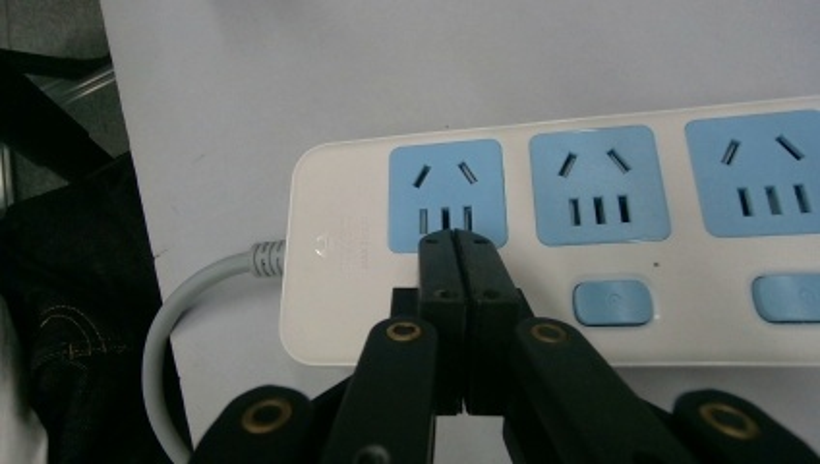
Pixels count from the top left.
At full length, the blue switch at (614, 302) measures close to 1.8 cm.
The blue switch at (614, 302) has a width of 1.1 cm.
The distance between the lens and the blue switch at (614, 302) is 10.6 cm.
